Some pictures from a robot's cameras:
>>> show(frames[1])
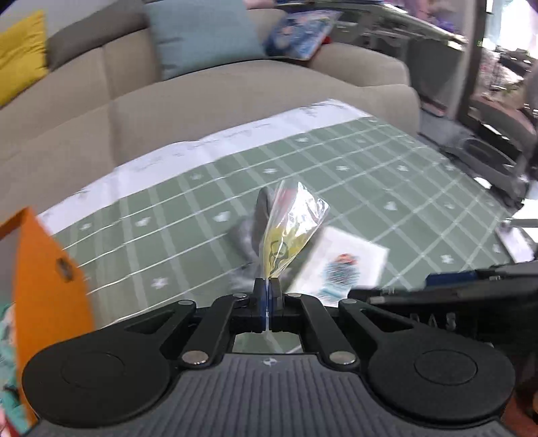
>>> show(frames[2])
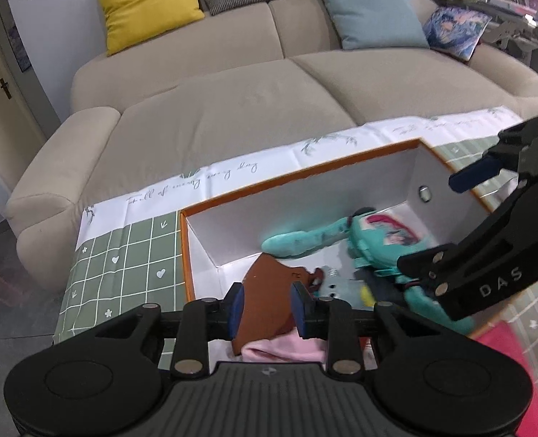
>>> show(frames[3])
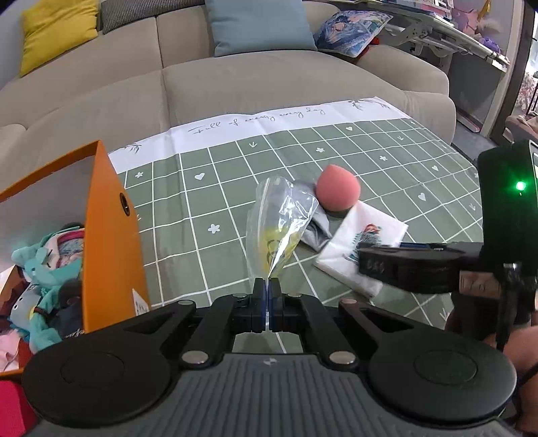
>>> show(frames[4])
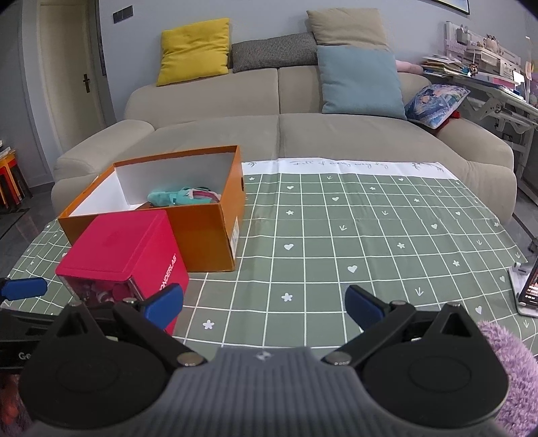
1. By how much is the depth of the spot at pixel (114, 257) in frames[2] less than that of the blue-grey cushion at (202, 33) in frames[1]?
332mm
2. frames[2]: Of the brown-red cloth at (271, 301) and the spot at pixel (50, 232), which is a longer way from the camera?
the spot at pixel (50, 232)
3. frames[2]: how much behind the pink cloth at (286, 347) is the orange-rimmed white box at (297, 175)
42mm
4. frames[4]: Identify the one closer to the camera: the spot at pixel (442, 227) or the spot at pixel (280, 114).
the spot at pixel (442, 227)
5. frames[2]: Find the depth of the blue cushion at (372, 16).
775mm
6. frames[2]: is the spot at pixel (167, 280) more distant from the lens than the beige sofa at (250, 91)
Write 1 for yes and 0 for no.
0
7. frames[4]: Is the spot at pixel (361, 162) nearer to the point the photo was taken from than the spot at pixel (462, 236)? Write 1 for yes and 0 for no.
0
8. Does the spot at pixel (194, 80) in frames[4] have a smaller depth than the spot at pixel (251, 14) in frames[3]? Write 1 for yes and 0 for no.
0
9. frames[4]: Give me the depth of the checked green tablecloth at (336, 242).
380mm
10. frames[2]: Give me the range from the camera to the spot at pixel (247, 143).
530mm
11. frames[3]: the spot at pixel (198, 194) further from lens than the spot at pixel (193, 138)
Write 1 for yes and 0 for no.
0
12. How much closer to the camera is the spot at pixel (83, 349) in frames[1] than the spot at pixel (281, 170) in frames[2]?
400mm
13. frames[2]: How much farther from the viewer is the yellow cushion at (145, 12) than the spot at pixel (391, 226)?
453mm
